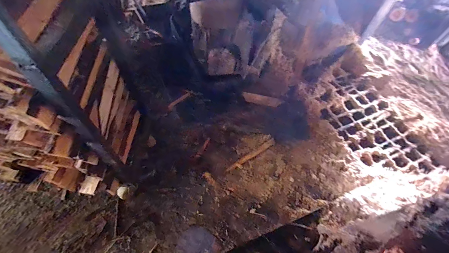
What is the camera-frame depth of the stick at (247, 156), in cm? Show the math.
Edge pixels: (226, 171), (273, 140)
Physical size across the view ≈ 35.9 cm
Apparent size = √((273 - 226)² + (171 - 140)²) = 56 px
Focal length ≈ 220 px
Depth = focal length · physical size / apparent size = 220 · 35.9 / 56 = 141.0 cm
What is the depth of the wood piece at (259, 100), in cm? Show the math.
Edge pixels: (241, 95), (281, 103)
Physical size across the view ≈ 27.8 cm
Apparent size = √((281 - 241)² + (103 - 95)²) = 41 px
Depth = focal length · physical size / apparent size = 220 · 27.8 / 41 = 149.2 cm
